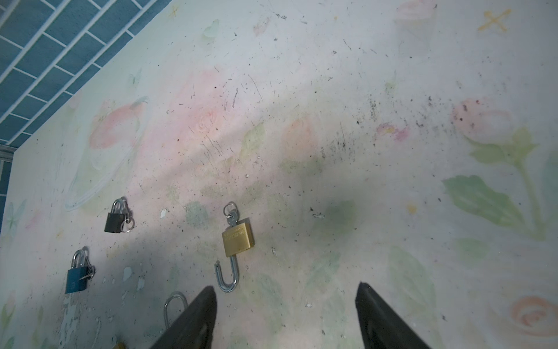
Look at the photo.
The forward offset of the blue padlock at (82, 272) from the gripper's fingertips along the tool axis is 165mm.
Only counting the approach direction, the black padlock at (117, 216) is forward of the fingertip plane by 196mm.
I need to move sideways to line up with the black padlock at (117, 216), and the move is 261mm left.
The lateral correction needed for the blue padlock at (82, 272) is to the left.
